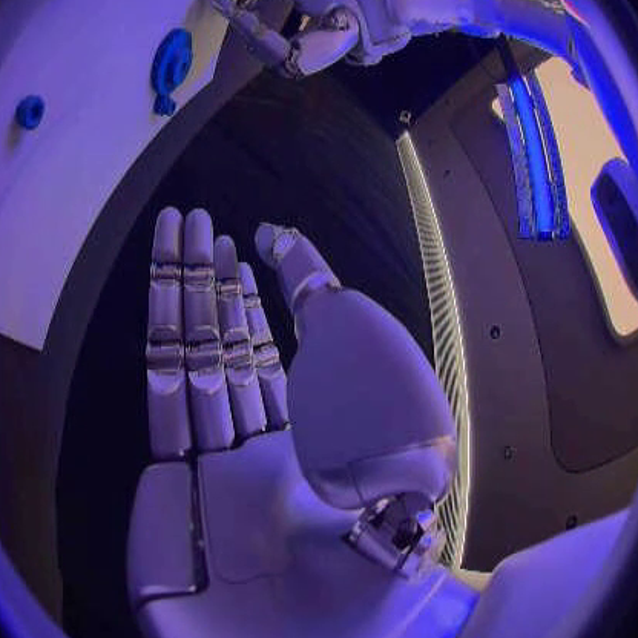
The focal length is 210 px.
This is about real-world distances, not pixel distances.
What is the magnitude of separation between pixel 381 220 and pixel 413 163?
4.381 feet

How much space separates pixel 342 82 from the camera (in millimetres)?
1856

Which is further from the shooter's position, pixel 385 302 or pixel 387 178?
pixel 387 178

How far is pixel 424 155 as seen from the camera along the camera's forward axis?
6.471 feet

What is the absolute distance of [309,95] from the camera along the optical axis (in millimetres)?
1313

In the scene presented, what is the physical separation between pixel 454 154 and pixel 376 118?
1.20 meters

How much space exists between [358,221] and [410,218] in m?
0.96

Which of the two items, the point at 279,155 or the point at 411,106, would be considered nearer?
the point at 279,155

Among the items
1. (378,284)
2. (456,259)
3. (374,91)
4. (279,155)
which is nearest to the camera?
(279,155)

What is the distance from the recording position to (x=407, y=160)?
219.7 cm

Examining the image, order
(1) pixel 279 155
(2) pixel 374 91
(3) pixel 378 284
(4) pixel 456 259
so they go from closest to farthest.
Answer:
(1) pixel 279 155
(3) pixel 378 284
(4) pixel 456 259
(2) pixel 374 91

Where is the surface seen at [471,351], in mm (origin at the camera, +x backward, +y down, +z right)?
(-1303, 205, 1138)

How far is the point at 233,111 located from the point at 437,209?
74.61 inches

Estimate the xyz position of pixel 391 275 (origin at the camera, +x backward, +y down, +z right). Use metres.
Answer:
(-1.344, -0.234, 0.497)

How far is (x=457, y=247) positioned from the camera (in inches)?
59.90

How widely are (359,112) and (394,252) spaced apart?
1.55 meters

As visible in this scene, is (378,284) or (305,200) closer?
(305,200)

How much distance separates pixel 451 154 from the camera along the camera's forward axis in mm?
1595

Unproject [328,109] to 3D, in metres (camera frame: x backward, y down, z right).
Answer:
(-1.444, -1.465, 0.114)

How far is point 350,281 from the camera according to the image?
1.06 m

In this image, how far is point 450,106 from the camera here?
1571 millimetres

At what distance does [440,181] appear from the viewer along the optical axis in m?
1.73

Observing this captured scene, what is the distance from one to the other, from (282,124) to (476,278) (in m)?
1.63
